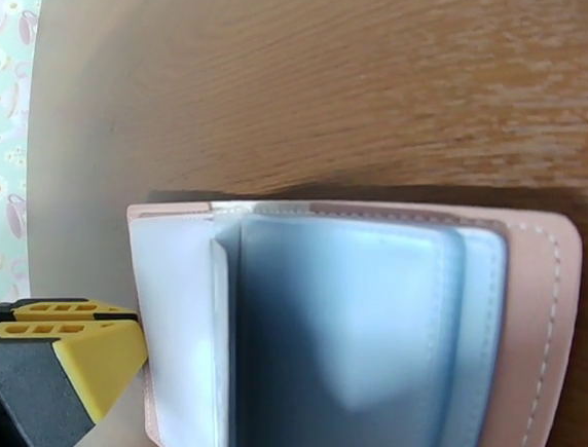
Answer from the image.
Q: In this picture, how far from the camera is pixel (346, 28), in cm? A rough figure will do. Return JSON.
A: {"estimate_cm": 9}
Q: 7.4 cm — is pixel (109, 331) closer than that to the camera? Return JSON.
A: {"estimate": false}
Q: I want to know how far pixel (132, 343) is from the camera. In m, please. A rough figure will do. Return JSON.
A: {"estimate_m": 0.15}
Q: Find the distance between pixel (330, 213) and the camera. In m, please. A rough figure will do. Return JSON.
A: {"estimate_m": 0.10}
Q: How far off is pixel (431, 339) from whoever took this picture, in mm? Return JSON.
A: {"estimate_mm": 67}
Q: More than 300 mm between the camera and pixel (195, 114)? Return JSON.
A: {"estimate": false}
